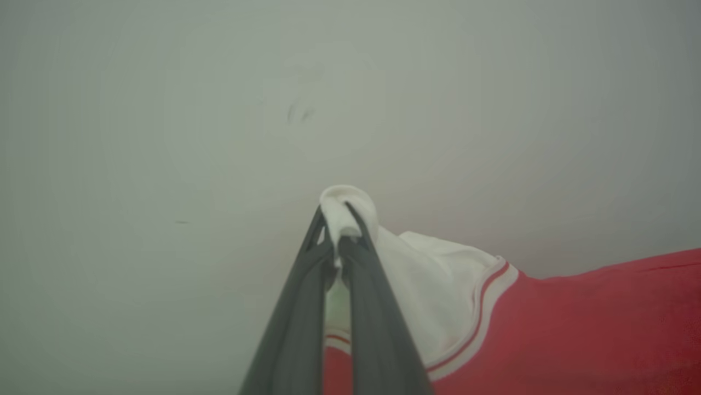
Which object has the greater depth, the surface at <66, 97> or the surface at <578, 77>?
surface at <578, 77>

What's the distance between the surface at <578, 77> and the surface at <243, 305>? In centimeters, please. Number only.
42.6

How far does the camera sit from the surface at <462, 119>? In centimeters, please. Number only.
24.1

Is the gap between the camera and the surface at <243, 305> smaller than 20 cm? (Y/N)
N

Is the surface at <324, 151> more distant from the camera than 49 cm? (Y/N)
N

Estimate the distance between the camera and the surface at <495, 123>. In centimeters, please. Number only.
24.5

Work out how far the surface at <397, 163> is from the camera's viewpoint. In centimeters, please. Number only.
25.3

